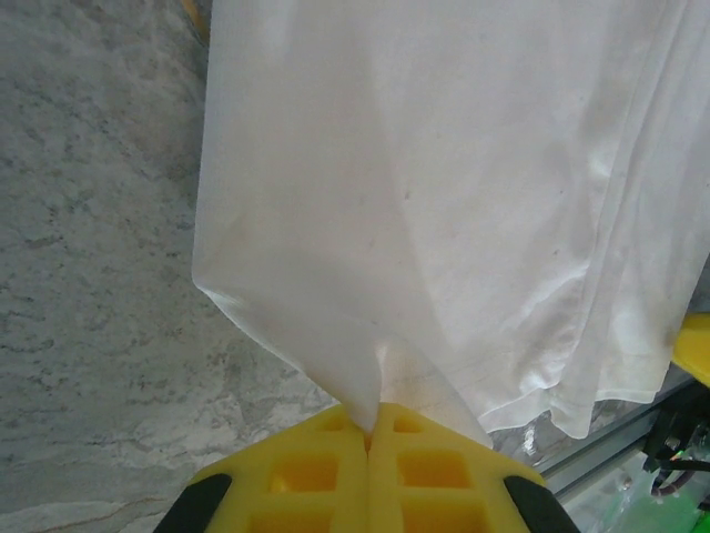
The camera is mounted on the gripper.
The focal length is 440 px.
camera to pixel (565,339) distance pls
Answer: It's roughly 16.8 centimetres from the lens.
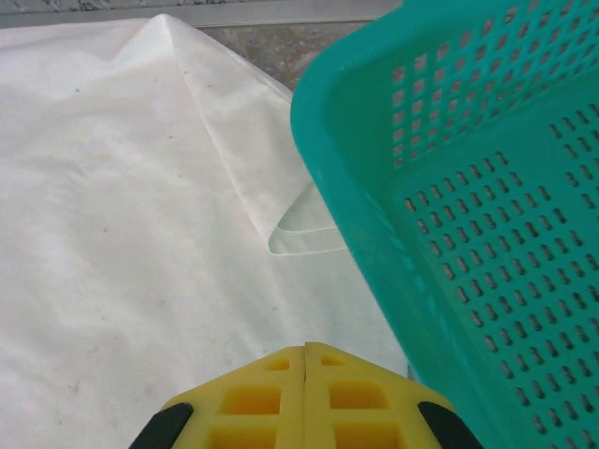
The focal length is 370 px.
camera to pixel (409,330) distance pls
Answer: It's roughly 11.5 centimetres from the lens.
